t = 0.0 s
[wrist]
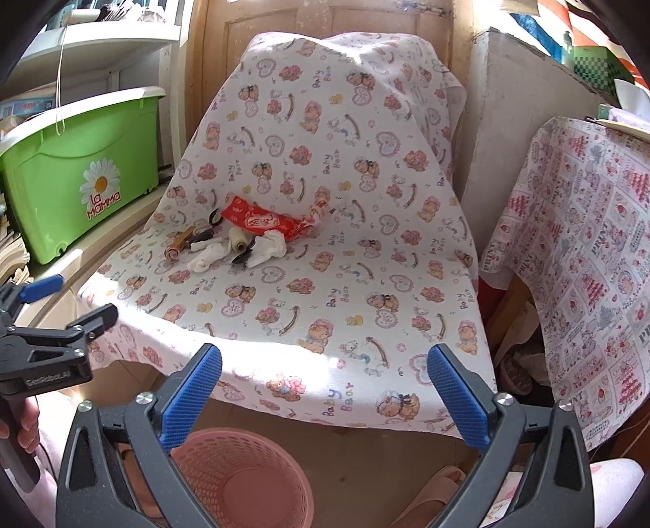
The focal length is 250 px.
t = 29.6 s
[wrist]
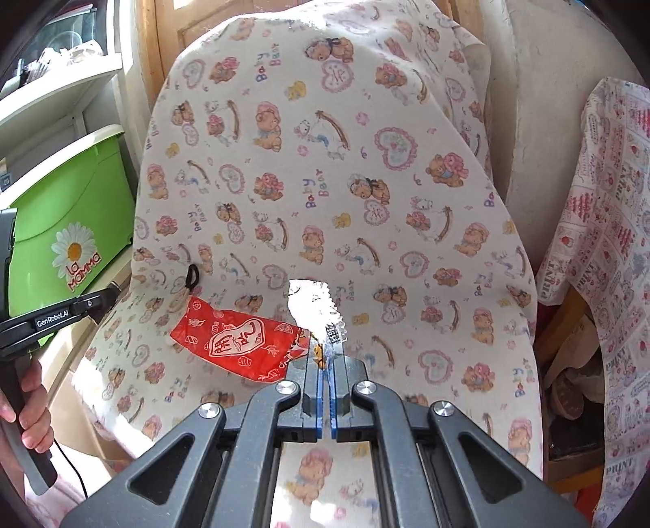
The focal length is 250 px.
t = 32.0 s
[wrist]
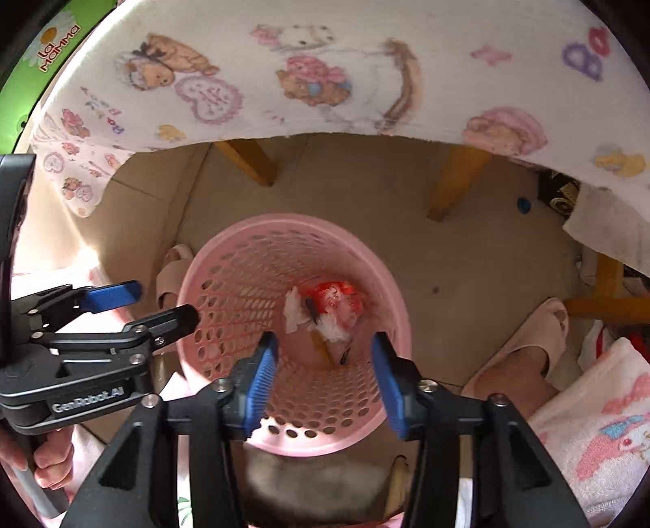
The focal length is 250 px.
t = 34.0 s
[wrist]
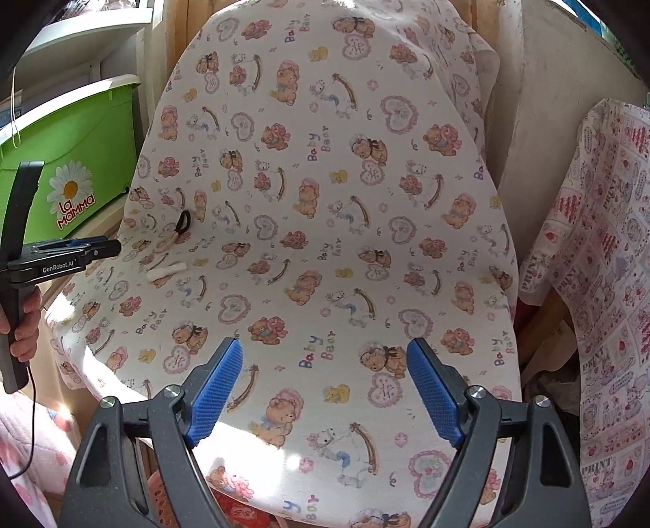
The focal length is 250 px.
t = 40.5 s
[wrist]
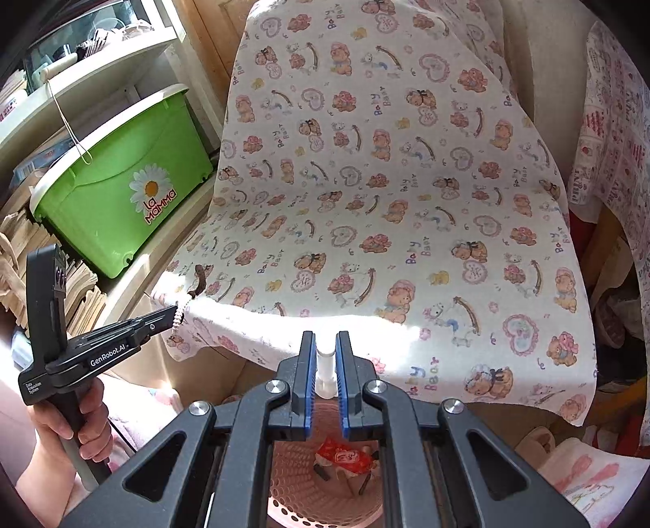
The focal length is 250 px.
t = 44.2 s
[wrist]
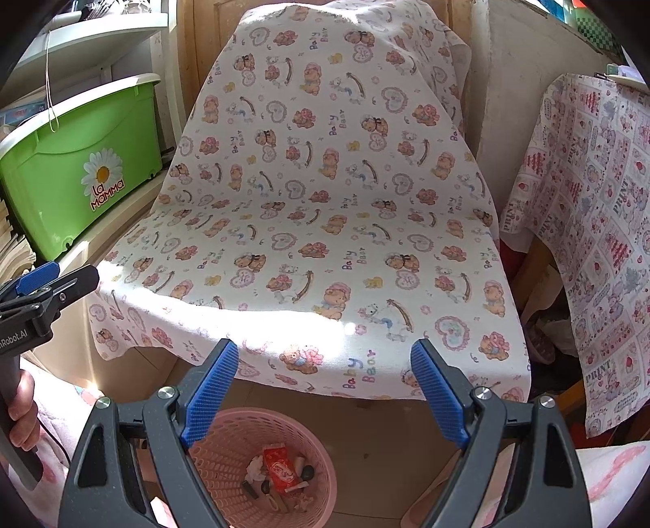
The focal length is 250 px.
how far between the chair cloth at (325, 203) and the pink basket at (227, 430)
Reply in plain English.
The pink basket at (227, 430) lies at a distance from the chair cloth at (325, 203) of about 41.4 centimeters.

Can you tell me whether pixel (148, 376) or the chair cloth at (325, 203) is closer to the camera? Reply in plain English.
In this photo, of pixel (148, 376) and the chair cloth at (325, 203), the one closer to the camera is the chair cloth at (325, 203).

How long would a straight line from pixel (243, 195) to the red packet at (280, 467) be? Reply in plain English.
In the real scene, pixel (243, 195) and the red packet at (280, 467) are separated by 53.9 centimeters, point to point.

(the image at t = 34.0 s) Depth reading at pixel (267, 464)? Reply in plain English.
The z-distance from the camera to pixel (267, 464) is 12.1 centimeters.

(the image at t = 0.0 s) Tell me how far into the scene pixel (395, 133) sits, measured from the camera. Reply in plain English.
Relative to the camera, pixel (395, 133) sits at a depth of 28.4 centimeters.

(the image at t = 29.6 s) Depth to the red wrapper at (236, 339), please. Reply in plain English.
The distance between the lens and the red wrapper at (236, 339) is 19.3 centimeters.

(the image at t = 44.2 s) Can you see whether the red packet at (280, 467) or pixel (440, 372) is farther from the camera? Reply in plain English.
Between the red packet at (280, 467) and pixel (440, 372), the object deeper in the scene is the red packet at (280, 467).

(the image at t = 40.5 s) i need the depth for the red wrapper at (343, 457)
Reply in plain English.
The distance from the camera to the red wrapper at (343, 457) comes out to 43.9 centimeters.

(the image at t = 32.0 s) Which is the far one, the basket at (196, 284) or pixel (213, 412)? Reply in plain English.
Looking at the basket at (196, 284) and pixel (213, 412), the one further back is the basket at (196, 284).

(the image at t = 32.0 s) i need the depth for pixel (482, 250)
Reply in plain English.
Measured from the camera, pixel (482, 250) is 37.7 centimeters away.

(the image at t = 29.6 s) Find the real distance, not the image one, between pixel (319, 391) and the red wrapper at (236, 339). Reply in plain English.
Pixel (319, 391) and the red wrapper at (236, 339) are 13.2 centimeters apart.

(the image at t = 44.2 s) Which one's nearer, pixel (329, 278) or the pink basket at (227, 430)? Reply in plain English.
Of the two, pixel (329, 278) and the pink basket at (227, 430), the one nearest the camera is pixel (329, 278).

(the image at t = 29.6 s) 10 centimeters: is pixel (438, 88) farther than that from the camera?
Yes

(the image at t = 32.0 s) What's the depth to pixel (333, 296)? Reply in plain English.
Pixel (333, 296) appears at a camera distance of 39.8 centimeters.

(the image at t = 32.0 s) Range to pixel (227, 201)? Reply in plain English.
Relative to the camera, pixel (227, 201) sits at a depth of 48.8 centimeters.

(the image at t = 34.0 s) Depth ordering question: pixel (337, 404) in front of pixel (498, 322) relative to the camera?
Yes

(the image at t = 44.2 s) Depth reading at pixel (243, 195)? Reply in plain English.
The range from the camera to pixel (243, 195) is 39.7 centimeters.

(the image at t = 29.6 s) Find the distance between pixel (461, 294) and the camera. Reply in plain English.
The depth of pixel (461, 294) is 25.5 centimeters.

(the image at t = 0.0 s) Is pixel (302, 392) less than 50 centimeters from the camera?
Yes

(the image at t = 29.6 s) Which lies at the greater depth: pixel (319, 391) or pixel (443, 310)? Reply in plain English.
Between pixel (319, 391) and pixel (443, 310), the greater distance from the camera belongs to pixel (443, 310).

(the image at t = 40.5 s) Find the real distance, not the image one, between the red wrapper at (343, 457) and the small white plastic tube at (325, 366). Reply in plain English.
The Euclidean distance from the red wrapper at (343, 457) to the small white plastic tube at (325, 366) measures 47.7 centimeters.

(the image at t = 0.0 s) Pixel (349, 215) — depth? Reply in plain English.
In camera coordinates, pixel (349, 215) has a depth of 38.2 centimeters.

